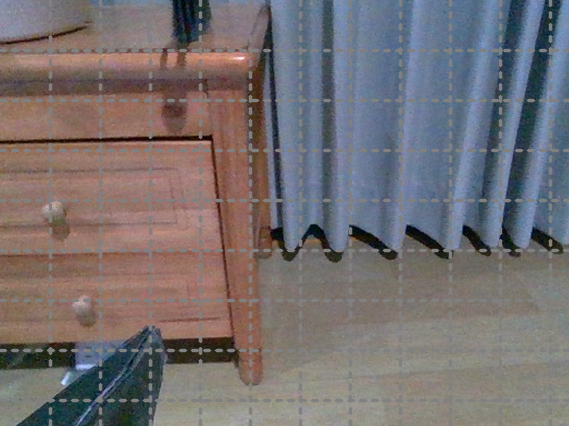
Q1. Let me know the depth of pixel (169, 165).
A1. Approx. 60.8 centimetres.

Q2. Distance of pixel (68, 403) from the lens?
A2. Approx. 7.8 centimetres.

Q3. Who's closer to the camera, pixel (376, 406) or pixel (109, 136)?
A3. Pixel (109, 136).

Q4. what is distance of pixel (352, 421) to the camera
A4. Approx. 74.3 centimetres.

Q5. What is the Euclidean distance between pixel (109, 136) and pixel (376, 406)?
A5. Approx. 54.6 centimetres.

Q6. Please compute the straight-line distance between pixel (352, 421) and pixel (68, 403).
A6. Approx. 73.6 centimetres.

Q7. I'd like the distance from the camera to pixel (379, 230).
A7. Approx. 103.9 centimetres.

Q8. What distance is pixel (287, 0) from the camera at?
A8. Approx. 82.8 centimetres.

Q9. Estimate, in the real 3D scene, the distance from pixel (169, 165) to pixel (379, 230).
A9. Approx. 55.1 centimetres.

